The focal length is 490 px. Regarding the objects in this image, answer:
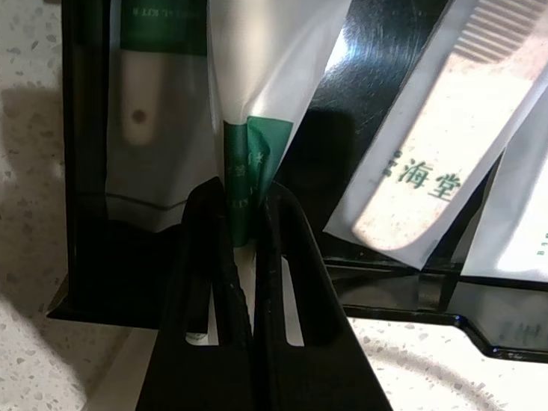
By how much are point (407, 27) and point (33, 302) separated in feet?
0.56

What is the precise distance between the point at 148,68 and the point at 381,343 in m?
0.15

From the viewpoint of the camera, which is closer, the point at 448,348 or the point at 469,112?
the point at 469,112

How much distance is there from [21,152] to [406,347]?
0.581 ft

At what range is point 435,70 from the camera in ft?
0.50

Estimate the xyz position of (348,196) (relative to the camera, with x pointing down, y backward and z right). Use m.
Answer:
(-0.003, -0.167, 0.024)

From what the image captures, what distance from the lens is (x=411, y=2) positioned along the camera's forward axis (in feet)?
0.48

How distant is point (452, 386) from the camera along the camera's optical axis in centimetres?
23.1

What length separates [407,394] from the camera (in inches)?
9.05

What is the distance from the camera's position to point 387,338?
0.22 meters

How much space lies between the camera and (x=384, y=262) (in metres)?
0.18

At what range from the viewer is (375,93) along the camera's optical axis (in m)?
0.15

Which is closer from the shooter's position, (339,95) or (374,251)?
(339,95)

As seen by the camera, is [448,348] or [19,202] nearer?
[19,202]

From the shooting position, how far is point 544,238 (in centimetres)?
17.6

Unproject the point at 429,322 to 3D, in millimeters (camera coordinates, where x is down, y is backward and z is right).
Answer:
(37, -160, 48)

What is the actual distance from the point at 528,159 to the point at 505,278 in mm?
44
